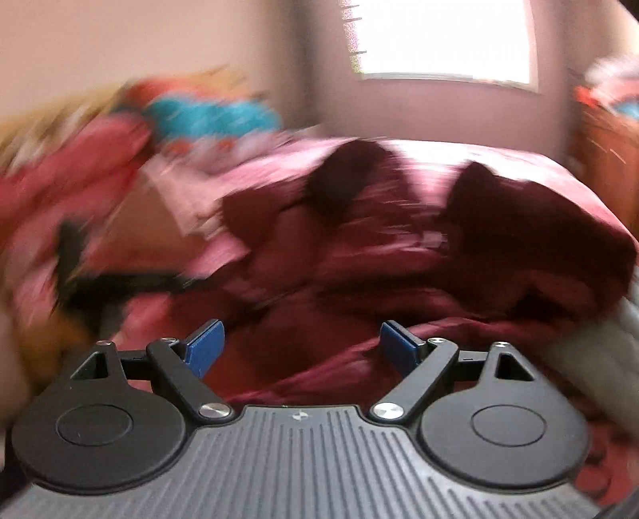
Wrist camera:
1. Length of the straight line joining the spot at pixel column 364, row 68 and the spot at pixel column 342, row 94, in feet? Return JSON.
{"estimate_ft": 1.0}
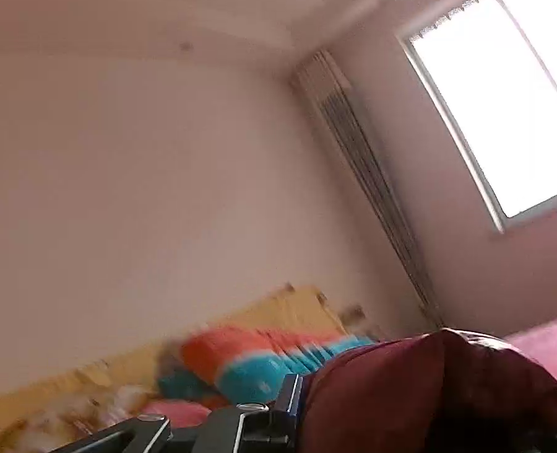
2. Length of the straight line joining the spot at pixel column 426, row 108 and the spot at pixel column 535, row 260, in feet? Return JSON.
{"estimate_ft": 3.5}
